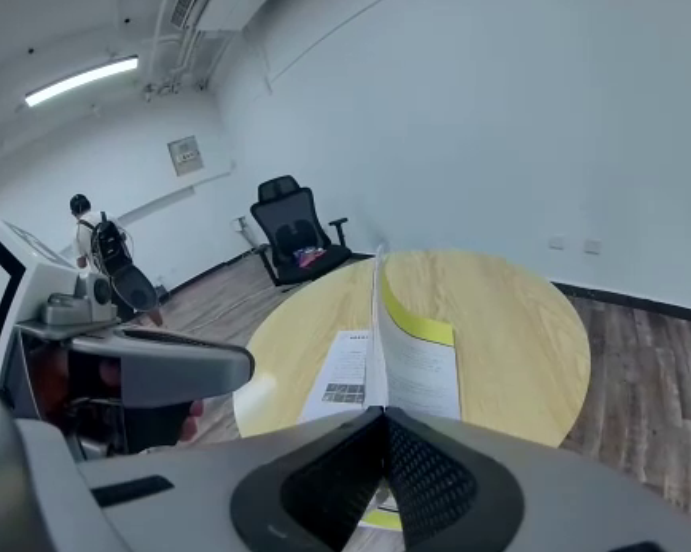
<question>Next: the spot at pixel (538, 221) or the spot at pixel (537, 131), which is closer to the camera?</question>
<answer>The spot at pixel (537, 131) sits closer.</answer>
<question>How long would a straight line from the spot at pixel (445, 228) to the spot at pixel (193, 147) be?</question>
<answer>It comes to 407 centimeters.</answer>
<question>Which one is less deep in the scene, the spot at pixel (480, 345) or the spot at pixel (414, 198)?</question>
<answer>Going with the spot at pixel (480, 345).</answer>
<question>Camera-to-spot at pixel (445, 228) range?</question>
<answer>About 173 centimeters from the camera.</answer>
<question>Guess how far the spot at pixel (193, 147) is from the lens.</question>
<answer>It's about 347 centimeters away.</answer>
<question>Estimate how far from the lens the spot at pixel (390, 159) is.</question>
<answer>I'd say 180 centimeters.</answer>
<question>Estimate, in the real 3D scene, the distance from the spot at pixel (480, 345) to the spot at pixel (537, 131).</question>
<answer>Somewhere around 144 centimeters.</answer>
